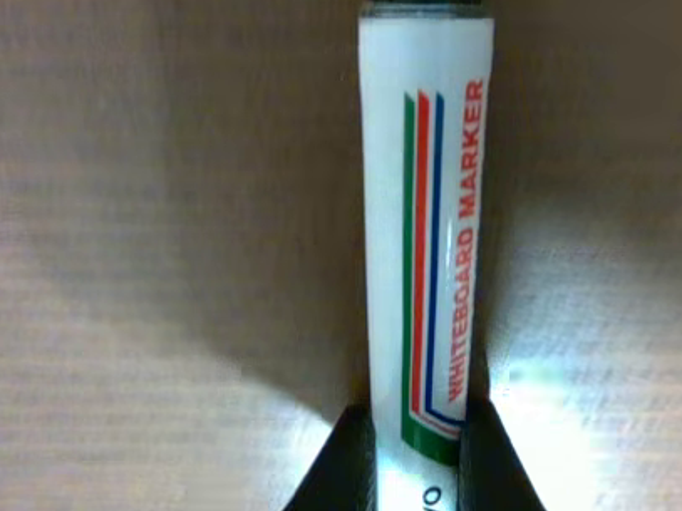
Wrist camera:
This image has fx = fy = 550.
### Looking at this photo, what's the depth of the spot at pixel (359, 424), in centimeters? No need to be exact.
8 centimeters

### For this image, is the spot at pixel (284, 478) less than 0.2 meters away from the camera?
Yes

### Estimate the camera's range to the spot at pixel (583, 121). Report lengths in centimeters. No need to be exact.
7 centimeters

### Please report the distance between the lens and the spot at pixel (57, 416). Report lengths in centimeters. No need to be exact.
10 centimeters

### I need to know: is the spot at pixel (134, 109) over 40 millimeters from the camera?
Yes

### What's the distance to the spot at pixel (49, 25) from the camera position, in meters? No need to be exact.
0.07 meters

